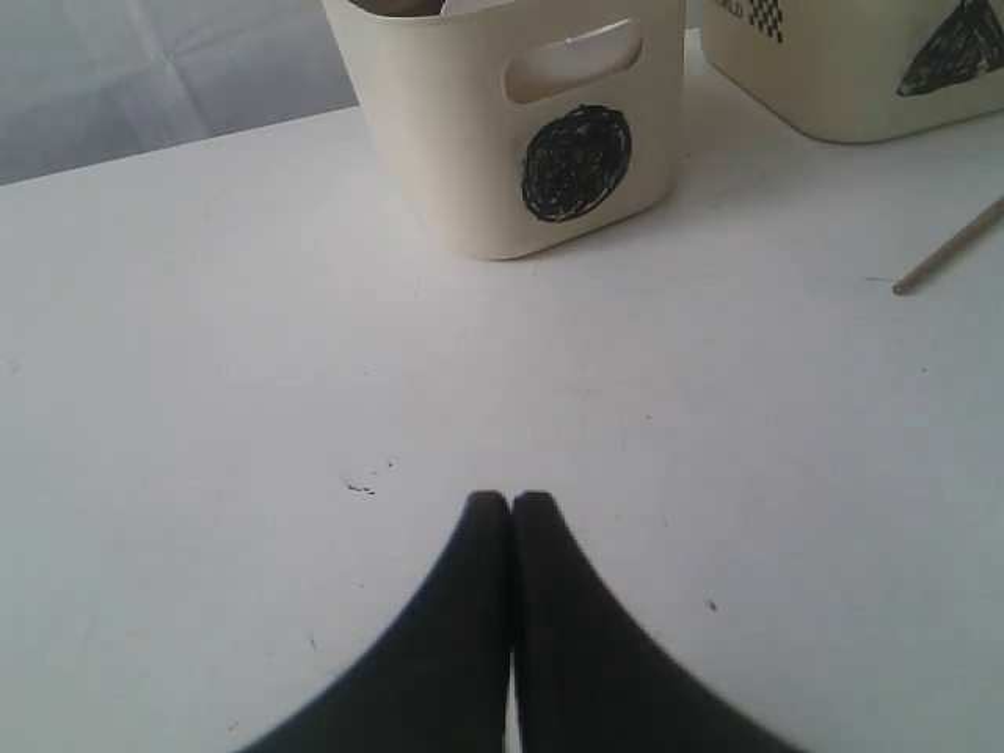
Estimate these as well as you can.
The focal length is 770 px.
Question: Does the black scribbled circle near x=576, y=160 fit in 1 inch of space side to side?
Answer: nope

